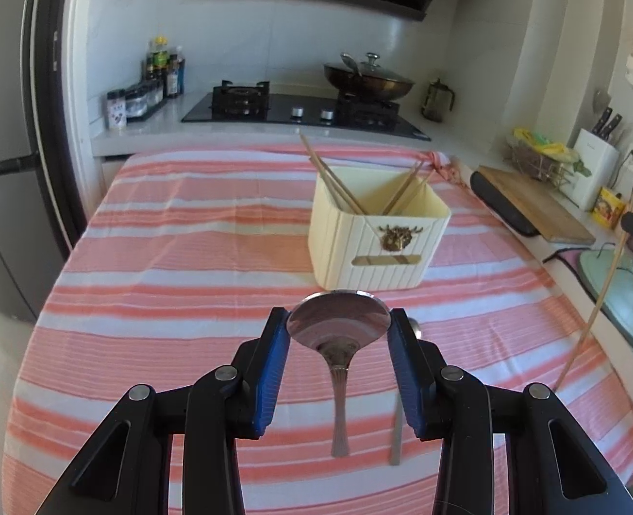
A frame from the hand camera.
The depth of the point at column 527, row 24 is 56.6 centimetres.
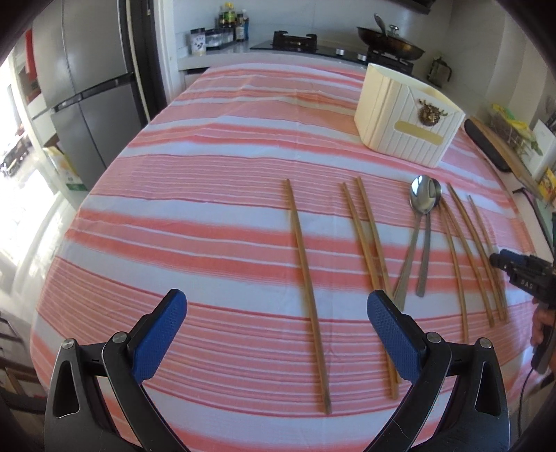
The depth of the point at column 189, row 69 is 57.2 centimetres.
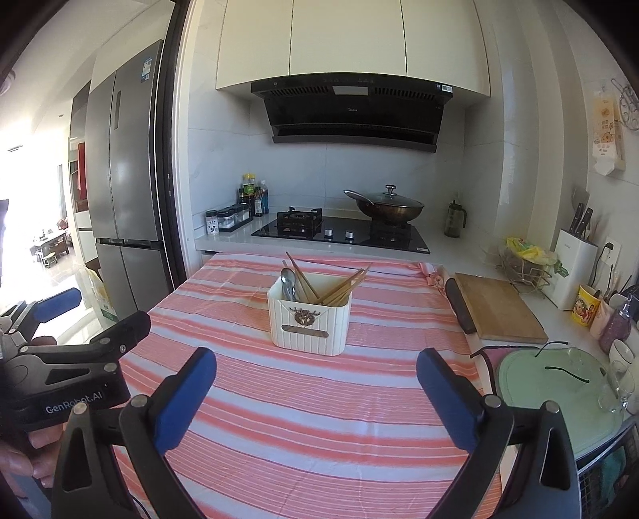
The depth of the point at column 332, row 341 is 48.1 centimetres.
